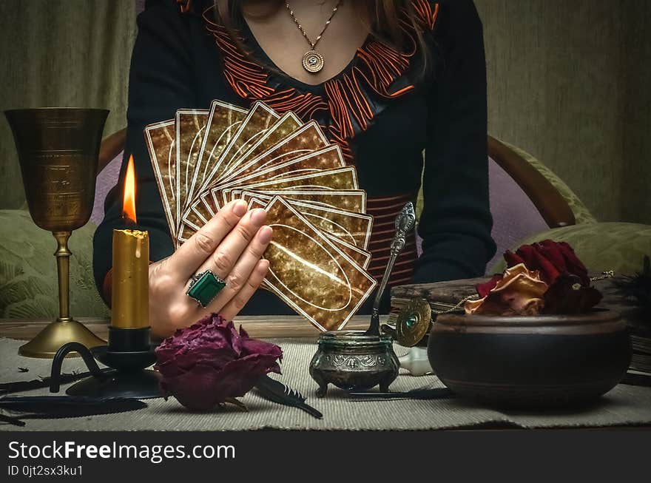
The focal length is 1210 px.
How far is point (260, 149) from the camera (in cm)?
124.3
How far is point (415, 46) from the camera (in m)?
1.628
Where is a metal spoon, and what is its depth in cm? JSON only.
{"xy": [396, 248], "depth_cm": 103.2}
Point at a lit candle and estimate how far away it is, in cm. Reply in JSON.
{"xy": [130, 267], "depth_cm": 87.3}
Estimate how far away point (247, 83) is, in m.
1.573
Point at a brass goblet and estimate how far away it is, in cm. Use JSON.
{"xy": [58, 198], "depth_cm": 112.1}
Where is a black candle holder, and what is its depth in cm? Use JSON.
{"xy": [117, 359], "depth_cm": 88.8}
